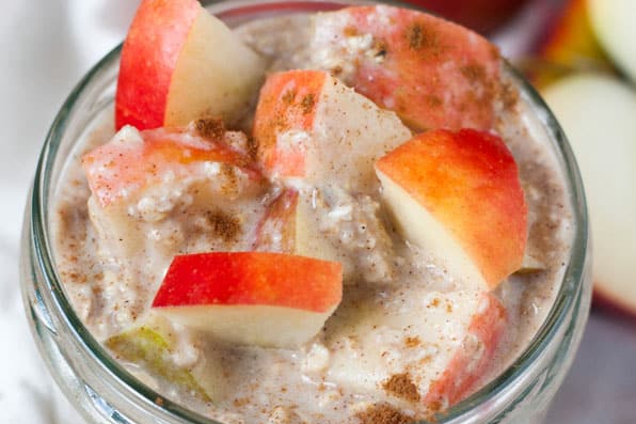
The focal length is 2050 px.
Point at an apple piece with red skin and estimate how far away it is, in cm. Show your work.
Location: (412, 65)
Edges: (315, 21), (497, 97)
Size in the image = sqrt((497 - 315)^2 + (97 - 21)^2) = 197 px
Real size: about 3.0 cm
Depth = focal length * real size / size in the image = 2050 * 3.0 / 197 = 31.2 cm
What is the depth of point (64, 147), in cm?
31.7
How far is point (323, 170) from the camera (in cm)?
29.8
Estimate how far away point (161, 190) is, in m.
0.295
